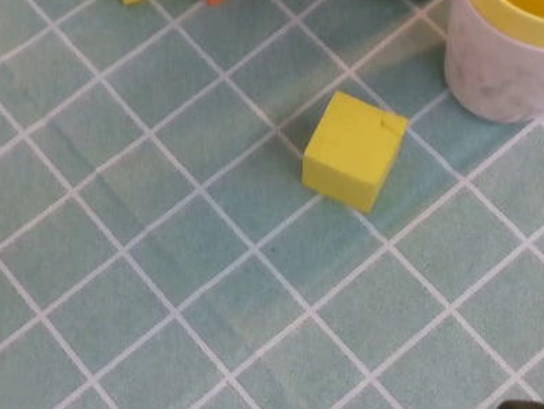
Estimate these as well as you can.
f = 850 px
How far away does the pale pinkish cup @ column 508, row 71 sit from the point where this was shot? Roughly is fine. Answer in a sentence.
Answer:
The estimated depth of the pale pinkish cup @ column 508, row 71 from the camera is 35 centimetres.
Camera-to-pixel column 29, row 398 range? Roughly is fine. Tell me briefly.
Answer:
Pixel column 29, row 398 sits 37 centimetres from the camera.
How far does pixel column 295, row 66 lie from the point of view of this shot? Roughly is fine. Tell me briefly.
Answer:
Pixel column 295, row 66 is at a depth of 42 centimetres.
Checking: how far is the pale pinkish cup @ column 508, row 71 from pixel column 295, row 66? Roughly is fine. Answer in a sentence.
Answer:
The pale pinkish cup @ column 508, row 71 and pixel column 295, row 66 are 11 centimetres apart.
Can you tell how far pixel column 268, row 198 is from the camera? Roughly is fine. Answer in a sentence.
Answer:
The distance from the camera to pixel column 268, row 198 is 40 centimetres.
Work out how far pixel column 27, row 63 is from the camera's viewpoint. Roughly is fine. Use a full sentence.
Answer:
The camera's distance to pixel column 27, row 63 comes out to 43 centimetres.
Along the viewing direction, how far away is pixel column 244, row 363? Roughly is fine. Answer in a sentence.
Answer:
From where the picture was taken, pixel column 244, row 363 is about 37 centimetres away.
